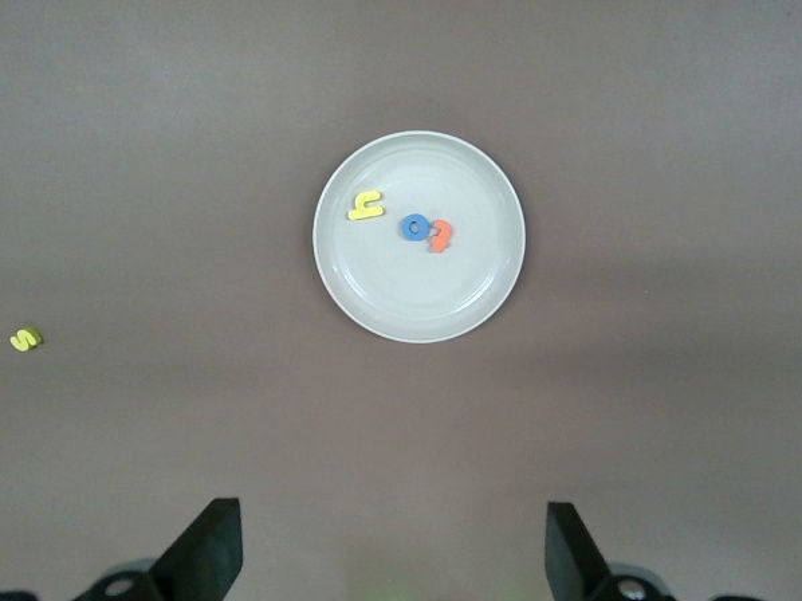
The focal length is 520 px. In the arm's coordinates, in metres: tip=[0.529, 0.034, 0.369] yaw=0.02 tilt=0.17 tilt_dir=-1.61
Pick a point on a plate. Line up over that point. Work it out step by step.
Plate: at (407, 291)
Going straight down, the gripper lands at: (421, 278)
Offset right in the picture ≈ -0.014 m
Offset up in the picture ≈ -0.013 m
Picture right, in the arm's axes = (cos(yaw), sin(yaw)) = (cos(0.02), sin(0.02)) = (1.000, 0.020)
Picture up, in the arm's axes = (-sin(yaw), cos(yaw)) = (-0.020, 1.000)
Move = offset right * picture right + offset up * picture up = -0.014 * (1.000, 0.020) + (-0.013) * (-0.020, 1.000) = (-0.014, -0.013) m
Target = tip + move = (0.529, 0.034) + (-0.014, -0.013) = (0.515, 0.021) m
Distance to move = sqrt((-0.014)^2 + (-0.013)^2) = 0.019 m
Lined up to begin with (within 0.02 m)? 0.019 < 0.02, so yes
